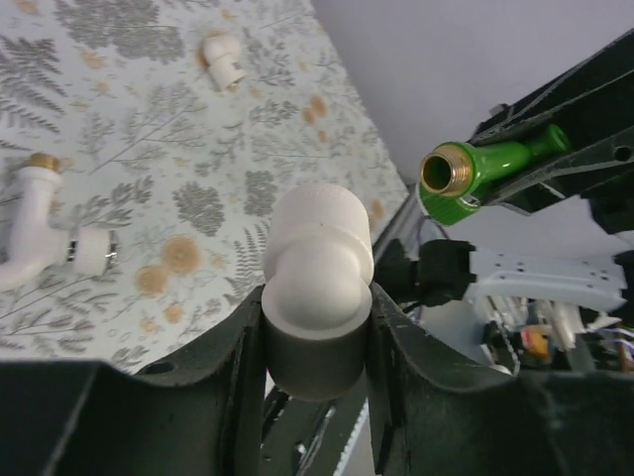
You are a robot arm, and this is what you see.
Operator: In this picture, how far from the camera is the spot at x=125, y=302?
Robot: About 339 millimetres from the camera.
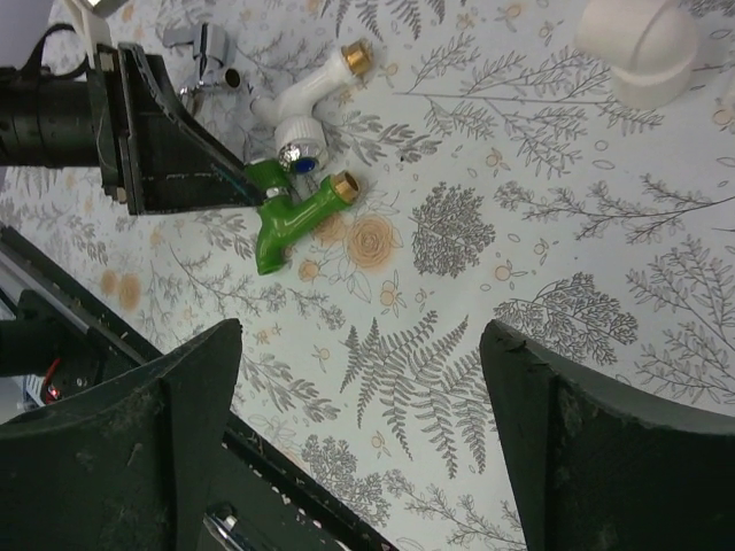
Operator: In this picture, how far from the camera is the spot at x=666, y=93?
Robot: About 229 millimetres from the camera.
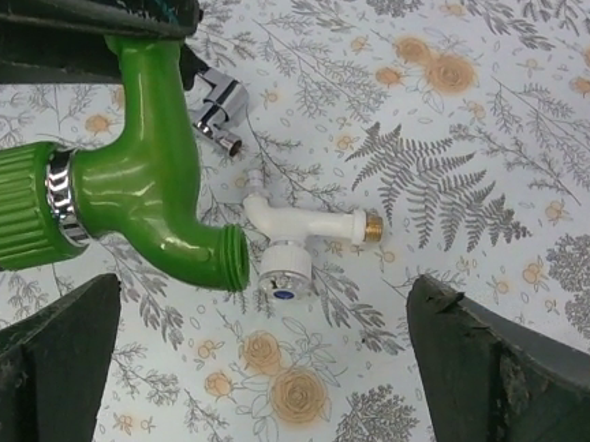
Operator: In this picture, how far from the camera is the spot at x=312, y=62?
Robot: About 497 millimetres from the camera.
